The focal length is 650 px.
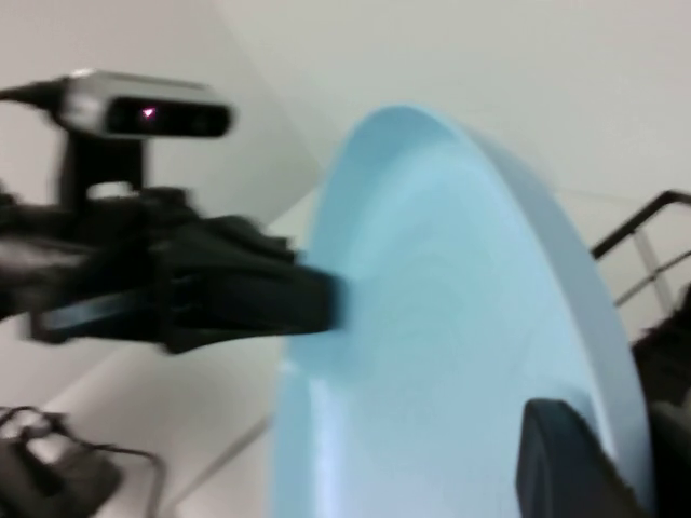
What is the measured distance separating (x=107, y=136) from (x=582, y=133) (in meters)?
0.545

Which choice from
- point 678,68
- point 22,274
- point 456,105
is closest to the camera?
point 22,274

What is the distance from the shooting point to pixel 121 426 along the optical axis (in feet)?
2.965

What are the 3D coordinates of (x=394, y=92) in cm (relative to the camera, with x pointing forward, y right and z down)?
(88.1, 6.9, -24.3)

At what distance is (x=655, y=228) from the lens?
0.623 metres

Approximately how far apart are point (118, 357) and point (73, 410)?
0.353 ft

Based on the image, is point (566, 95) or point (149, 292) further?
point (566, 95)

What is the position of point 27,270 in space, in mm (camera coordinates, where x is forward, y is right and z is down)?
(238, -114, -1)

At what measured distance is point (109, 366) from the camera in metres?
1.091

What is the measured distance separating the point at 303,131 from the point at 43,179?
17.35 inches

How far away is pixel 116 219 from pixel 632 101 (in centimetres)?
51.4

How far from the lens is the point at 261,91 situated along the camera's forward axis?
1131 mm

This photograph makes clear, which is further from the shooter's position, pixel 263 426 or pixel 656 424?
pixel 263 426

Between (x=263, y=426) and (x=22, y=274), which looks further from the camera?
(x=263, y=426)

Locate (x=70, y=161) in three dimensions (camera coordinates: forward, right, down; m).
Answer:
(0.262, -0.108, -0.044)

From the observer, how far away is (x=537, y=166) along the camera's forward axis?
2.547 ft

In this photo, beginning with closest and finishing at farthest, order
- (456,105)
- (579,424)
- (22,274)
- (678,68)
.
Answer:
(579,424) → (22,274) → (678,68) → (456,105)

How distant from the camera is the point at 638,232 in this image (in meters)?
0.631

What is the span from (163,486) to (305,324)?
1.925 feet

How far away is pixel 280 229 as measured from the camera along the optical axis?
3.795ft

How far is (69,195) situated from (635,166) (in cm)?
57.2

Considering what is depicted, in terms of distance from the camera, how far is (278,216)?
3.962 feet

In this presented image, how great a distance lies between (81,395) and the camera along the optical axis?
41.86 inches
